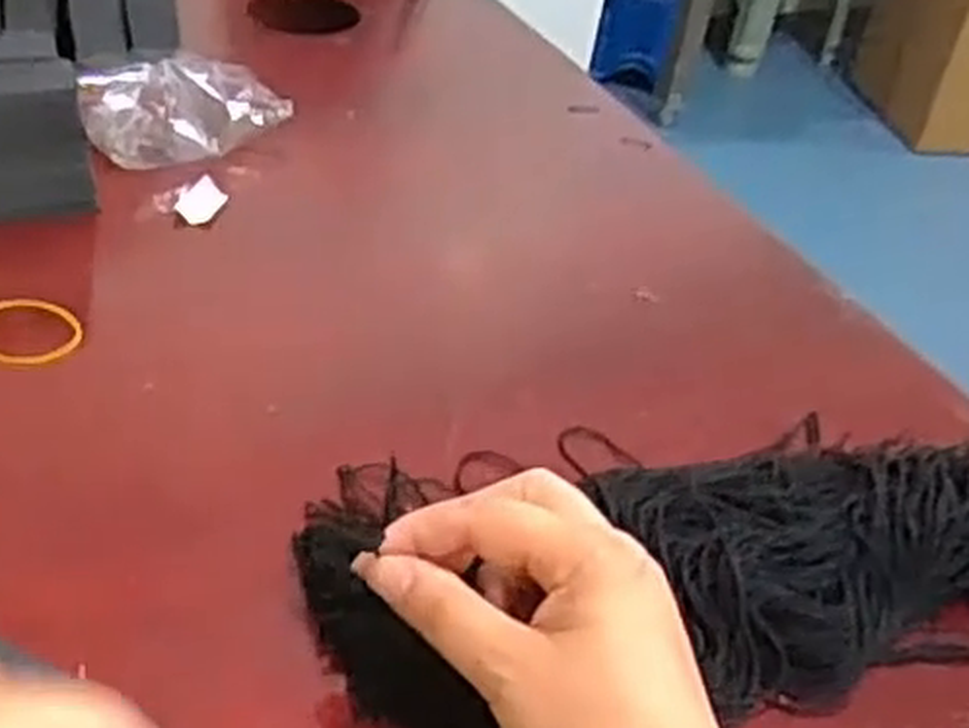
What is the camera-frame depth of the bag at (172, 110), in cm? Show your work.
Edges: (86, 137), (290, 99)
Actual size across the view ~ 11.5 cm
Apparent size = sqrt((290 - 86)**2 + (137 - 99)**2) = 208 px
Focal length ~ 1250 px
Distance = focal length * actual size / apparent size = 1250 * 11.5 / 208 = 69.1 cm
